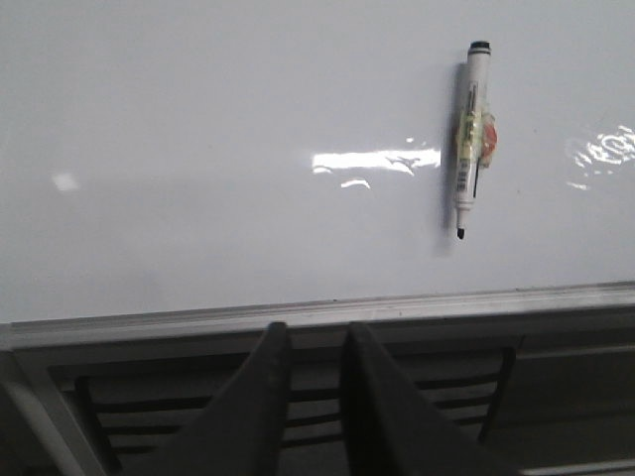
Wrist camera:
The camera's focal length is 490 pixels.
10 cm forward along the gripper axis — would that still leave it short of the marker at pixel <470, 126>? yes
Gripper-to-marker at pixel <470, 126> alignment offset, please. Report lengths in cm. right: 11 cm / up: 1 cm
